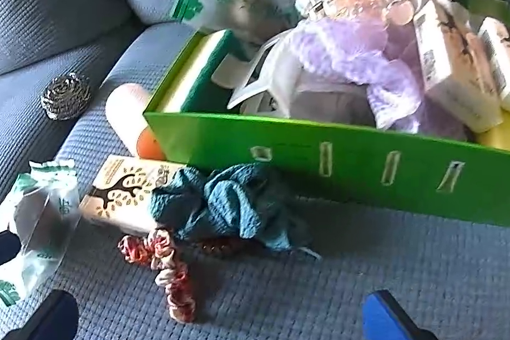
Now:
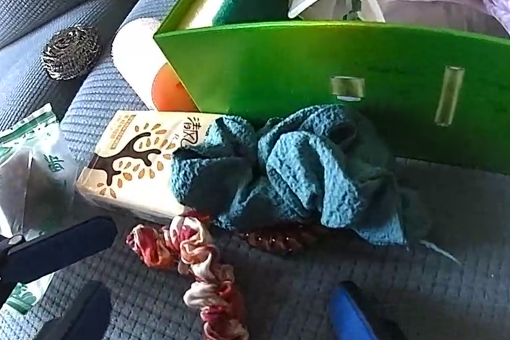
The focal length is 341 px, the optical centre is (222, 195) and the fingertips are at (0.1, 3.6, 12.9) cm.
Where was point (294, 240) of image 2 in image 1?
[226, 247]
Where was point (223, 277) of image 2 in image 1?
[181, 269]
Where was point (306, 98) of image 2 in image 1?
[238, 157]
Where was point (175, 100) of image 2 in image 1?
[152, 151]
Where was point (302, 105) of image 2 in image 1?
[233, 162]
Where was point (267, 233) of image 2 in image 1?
[209, 242]
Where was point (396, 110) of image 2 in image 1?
[294, 166]
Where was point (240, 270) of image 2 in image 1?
[192, 266]
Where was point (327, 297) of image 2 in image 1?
[247, 282]
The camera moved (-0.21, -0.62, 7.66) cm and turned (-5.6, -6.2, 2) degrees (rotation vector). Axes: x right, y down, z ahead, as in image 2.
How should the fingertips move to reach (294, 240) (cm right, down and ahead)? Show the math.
Same point in image 1: (226, 247)
Lens distortion: small
Without the rotation = (226, 247) rotated by (5.6, 6.2, -2) degrees = (264, 213)
Disparity in x = 264 - 294 = -30 px
Pixels from centre = 264 - 222 = 42 px
Depth = (focal length · move right - pixels from centre · move ahead) / disparity = (341 · (-0.21) - 42 · 7.66) / (-30) = (-71.61 - 321.72) / (-30) = -393.33 / (-30) = 13.1 cm
Right of the camera = (x - centre x) · depth / focal length = (294 - 222) · 13.1 / 341 = 2.8 cm
Down from the camera = (y - centre y) · depth / focal length = (240 - 195) · 13.1 / 341 = 1.7 cm
Offset = (right, down, depth) - fingertips = (2.8, 1.7, 13.1) - (0.1, 3.6, 12.9) = (2.7, -1.9, 0.2) cm
If I closed now, would that point be between the fingertips? maybe
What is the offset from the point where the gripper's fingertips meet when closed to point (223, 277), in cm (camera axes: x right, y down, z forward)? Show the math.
Same point in image 1: (181, 269)
Lens distortion: small
Without the rotation = (181, 269) rotated by (5.6, 6.2, -2) degrees = (220, 235)
Disparity in y = 235 - 277 = -42 px
Pixels from centre = 235 - 195 = 40 px
Depth = (focal length · move down - pixels from centre · move ahead) / disparity = (341 · (-0.62) - 40 · 7.66) / (-42) = (-211.42 - 306.4) / (-42) = -517.82 / (-42) = 12.3 cm
Right of the camera = (x - centre x) · depth / focal length = (223 - 222) · 12.3 / 341 = 0.0 cm
Down from the camera = (y - centre y) · depth / focal length = (277 - 195) · 12.3 / 341 = 3.0 cm
Offset = (right, down, depth) - fingertips = (0.0, 3.0, 12.3) - (0.1, 3.6, 12.9) = (-0.1, -0.6, -0.6) cm
If I closed now, would that point be between the fingertips? yes
